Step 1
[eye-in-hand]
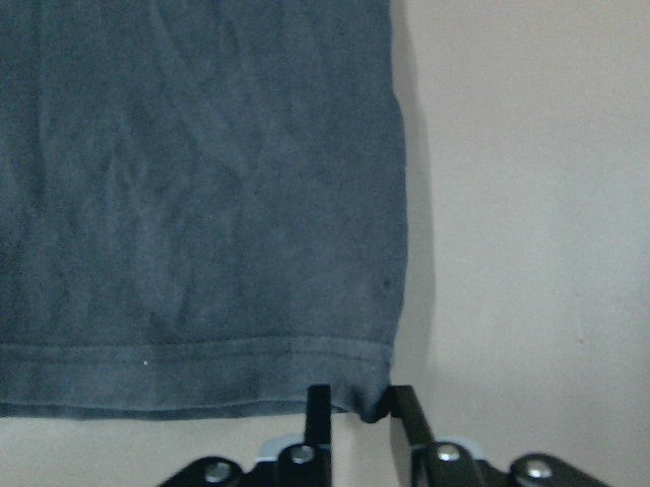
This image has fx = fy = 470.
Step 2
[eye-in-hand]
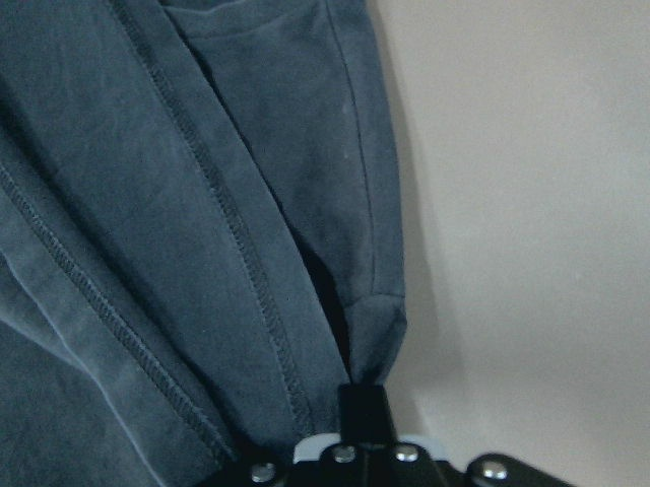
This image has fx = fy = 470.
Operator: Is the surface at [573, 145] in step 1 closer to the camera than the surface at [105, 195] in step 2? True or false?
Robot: True.
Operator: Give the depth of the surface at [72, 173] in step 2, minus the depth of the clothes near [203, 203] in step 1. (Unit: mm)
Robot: 33 mm.
